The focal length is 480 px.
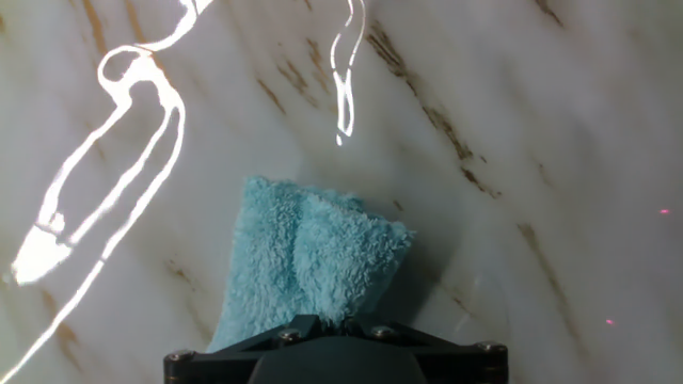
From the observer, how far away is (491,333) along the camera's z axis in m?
0.28

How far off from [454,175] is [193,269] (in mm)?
166

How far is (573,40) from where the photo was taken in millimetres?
284

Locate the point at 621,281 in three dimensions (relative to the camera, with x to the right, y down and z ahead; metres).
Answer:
(0.156, 0.053, 0.274)

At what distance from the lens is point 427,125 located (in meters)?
0.29

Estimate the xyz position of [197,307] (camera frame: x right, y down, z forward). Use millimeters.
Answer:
(-88, 72, 291)

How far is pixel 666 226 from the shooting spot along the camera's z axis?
0.27 meters

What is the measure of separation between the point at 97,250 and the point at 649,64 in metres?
0.35

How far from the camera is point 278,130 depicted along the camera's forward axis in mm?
294

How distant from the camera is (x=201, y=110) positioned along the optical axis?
298 mm

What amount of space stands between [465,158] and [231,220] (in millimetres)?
146

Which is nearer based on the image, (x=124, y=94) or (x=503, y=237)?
(x=503, y=237)

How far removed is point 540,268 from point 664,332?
75 millimetres

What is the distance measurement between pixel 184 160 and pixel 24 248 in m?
0.11

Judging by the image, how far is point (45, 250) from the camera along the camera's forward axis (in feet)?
0.98

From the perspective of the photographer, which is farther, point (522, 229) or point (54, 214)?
point (54, 214)

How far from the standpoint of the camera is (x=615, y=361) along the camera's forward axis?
0.27 meters

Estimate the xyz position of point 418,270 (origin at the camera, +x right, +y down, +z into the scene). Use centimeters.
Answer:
(4.4, 4.9, 28.3)

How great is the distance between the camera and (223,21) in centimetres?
30.1

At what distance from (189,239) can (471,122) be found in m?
0.18
